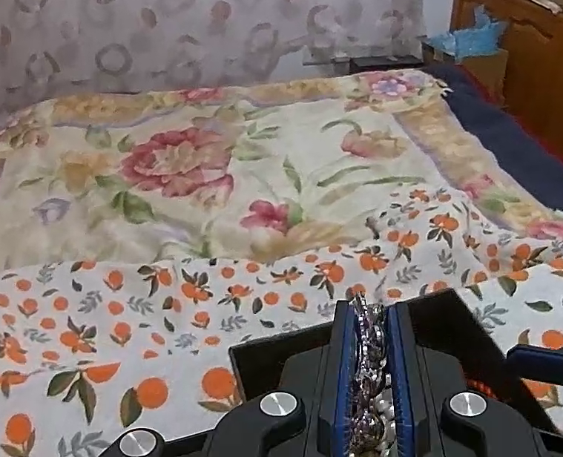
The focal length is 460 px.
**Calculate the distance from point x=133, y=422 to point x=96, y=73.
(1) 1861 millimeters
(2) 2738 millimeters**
1

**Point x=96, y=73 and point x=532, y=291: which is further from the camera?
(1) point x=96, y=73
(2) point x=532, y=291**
1

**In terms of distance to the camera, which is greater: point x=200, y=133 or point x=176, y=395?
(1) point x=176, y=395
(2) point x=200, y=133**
2

